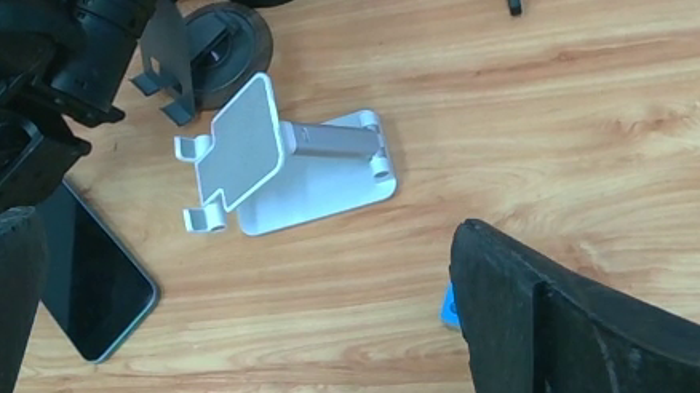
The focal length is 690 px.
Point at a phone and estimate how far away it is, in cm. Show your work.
Location: (101, 294)
Endpoints: (46, 306), (117, 242)
Apparent size = √((117 − 46)² + (306 − 242)²) = 96 px
True size ≈ 7.0 cm
Depth = focal length × true size / apparent size = 690 × 7.0 / 96 = 50.3 cm
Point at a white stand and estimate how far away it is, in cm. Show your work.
Location: (341, 179)
Endpoints: (197, 171), (379, 121)
Apparent size = √((379 − 197)² + (171 − 121)²) = 189 px
True size ≈ 12.3 cm
Depth = focal length × true size / apparent size = 690 × 12.3 / 189 = 44.9 cm
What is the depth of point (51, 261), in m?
0.509
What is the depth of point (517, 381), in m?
0.107
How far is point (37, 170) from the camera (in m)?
0.395
